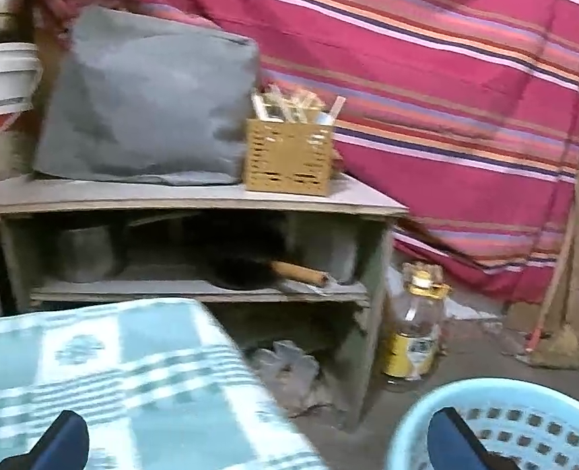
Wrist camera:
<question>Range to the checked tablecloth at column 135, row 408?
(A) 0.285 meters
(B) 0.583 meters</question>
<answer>A</answer>
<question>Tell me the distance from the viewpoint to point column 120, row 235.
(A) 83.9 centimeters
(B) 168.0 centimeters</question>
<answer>A</answer>
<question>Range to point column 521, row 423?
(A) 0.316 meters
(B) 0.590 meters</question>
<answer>A</answer>
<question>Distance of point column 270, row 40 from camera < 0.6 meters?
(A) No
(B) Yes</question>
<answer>A</answer>
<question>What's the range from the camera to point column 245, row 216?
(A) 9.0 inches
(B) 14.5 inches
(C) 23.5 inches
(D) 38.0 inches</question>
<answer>D</answer>
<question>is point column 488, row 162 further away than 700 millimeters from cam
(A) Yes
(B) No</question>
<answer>A</answer>
